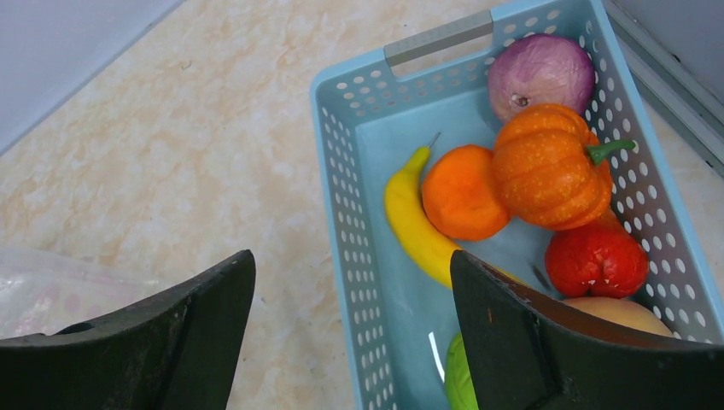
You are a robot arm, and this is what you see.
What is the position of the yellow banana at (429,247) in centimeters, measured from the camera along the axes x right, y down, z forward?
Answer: (5.2, 3.1, 28.6)
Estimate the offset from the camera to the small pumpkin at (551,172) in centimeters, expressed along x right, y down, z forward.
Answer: (11.0, -2.0, 21.2)
